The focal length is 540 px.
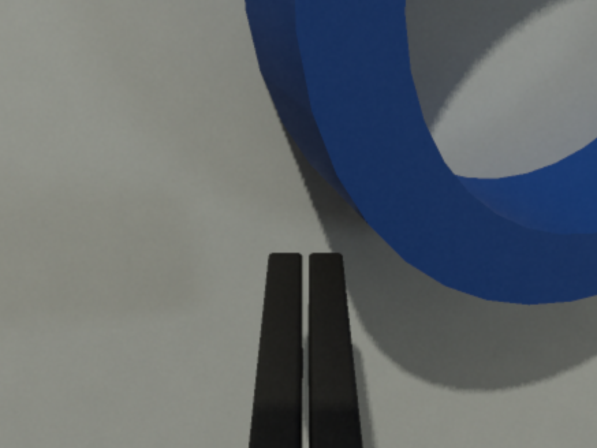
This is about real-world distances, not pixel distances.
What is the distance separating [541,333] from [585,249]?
0.168 ft

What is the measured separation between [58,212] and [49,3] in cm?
2.9

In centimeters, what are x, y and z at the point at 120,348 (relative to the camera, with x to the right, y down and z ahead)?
(-3.1, 2.2, 9.5)

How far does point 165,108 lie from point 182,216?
0.018 m

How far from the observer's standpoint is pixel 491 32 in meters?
0.090

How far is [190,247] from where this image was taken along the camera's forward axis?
0.298 feet

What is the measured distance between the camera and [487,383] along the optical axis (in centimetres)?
13.1

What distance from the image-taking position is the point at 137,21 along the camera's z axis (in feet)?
0.241

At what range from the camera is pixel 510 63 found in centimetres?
9.4

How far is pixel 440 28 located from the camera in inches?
3.44

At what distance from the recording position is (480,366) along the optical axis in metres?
0.127

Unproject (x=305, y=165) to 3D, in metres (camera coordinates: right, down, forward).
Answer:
(0.001, -0.010, 0.091)

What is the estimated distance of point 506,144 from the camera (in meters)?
0.102

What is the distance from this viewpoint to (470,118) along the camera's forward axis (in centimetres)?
9.7

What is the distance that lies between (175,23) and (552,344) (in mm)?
113

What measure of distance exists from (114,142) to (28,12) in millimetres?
20

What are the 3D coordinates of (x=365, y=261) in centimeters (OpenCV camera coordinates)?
(1.3, 0.7, 10.3)
